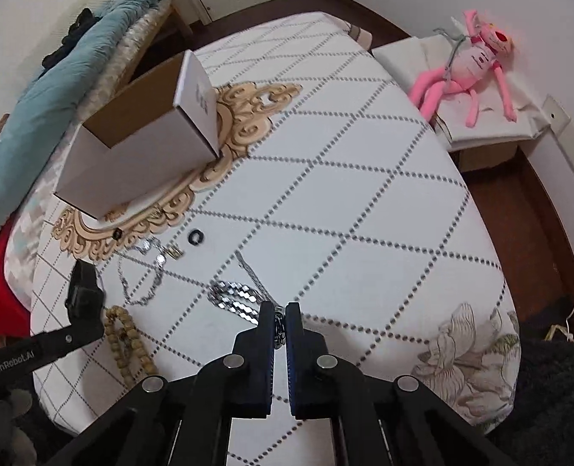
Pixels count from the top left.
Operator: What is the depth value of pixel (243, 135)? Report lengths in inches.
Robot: 9.1 inches
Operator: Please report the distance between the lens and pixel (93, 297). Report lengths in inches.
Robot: 7.6 inches
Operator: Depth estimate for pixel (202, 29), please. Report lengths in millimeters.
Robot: 1504 millimeters
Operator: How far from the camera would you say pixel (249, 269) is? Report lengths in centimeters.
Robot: 17.9 centimeters
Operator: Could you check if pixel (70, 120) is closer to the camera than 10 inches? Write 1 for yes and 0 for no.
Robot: 0
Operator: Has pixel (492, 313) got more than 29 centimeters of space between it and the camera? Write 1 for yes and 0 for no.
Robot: 0
